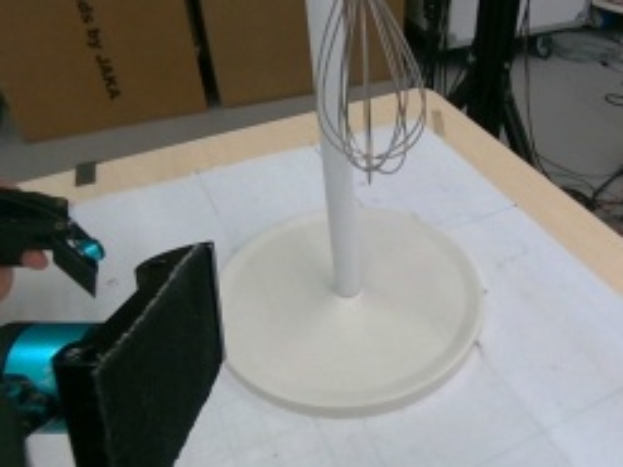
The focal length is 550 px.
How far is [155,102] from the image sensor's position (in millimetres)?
1986

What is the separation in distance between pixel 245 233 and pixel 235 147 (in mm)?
186

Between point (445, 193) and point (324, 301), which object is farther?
point (445, 193)

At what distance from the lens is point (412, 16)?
2.24 metres

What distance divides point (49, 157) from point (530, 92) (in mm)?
1789

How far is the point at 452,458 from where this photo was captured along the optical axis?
0.32 meters

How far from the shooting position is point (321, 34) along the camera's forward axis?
27.5cm

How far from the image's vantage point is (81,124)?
76.72 inches

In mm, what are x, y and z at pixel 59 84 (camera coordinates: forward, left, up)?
(1851, 796, 472)

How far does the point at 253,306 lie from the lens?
0.42 m

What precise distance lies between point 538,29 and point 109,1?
1758 mm

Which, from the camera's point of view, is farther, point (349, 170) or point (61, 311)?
point (61, 311)

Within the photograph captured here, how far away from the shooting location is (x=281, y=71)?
2.06 m

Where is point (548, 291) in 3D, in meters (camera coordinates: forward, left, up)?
(0.419, -0.190, -0.046)

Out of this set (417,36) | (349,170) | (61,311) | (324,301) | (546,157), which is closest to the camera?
(349,170)

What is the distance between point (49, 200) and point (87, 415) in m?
0.35

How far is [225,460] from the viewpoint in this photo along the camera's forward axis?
1.104 ft

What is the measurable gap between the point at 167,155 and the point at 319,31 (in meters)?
0.42

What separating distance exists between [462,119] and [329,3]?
17.98 inches

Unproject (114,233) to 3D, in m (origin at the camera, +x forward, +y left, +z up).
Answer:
(0.526, 0.179, -0.001)

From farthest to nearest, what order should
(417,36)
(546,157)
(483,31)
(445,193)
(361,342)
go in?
(417,36) > (546,157) > (483,31) > (445,193) > (361,342)

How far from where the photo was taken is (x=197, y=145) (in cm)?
67.5
